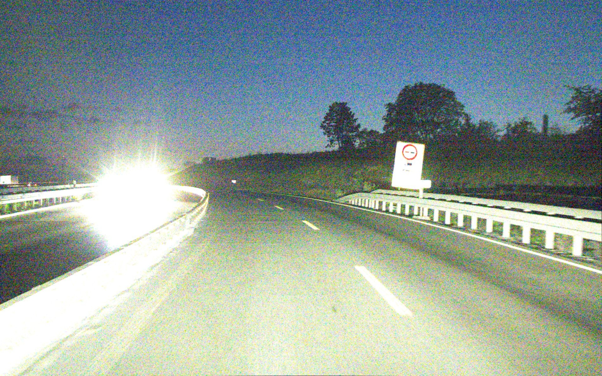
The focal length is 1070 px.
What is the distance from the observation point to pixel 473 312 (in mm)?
12051

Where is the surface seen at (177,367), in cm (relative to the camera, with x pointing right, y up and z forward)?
(-97, -145, 855)

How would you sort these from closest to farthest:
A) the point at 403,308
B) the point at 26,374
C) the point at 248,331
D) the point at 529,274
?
the point at 26,374
the point at 248,331
the point at 403,308
the point at 529,274

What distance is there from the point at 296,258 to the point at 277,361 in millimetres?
10648

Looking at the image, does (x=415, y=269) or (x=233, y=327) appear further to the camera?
(x=415, y=269)

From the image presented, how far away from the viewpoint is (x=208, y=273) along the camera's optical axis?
16.4 m

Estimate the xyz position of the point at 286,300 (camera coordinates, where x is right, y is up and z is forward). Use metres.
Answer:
(-0.15, -1.40, 13.02)

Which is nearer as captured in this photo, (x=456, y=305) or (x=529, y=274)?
(x=456, y=305)

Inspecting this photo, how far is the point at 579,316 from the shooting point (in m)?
11.7

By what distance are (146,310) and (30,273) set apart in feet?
16.6

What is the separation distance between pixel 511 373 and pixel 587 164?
133ft

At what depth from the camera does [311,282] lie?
15.3m

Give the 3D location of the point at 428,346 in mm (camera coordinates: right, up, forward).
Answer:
(1162, -1448, 9627)

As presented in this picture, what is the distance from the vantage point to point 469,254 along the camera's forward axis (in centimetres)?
2082

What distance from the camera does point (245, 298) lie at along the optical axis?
13.3 metres

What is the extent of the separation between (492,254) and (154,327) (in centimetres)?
1125

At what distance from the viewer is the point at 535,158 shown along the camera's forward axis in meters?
60.7

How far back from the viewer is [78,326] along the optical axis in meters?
10.1

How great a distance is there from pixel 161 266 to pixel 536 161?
4292 cm

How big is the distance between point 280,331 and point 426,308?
8.34 feet

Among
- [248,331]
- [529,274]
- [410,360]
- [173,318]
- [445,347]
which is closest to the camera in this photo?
[410,360]

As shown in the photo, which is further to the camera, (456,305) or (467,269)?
(467,269)

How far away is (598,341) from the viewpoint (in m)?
10.0
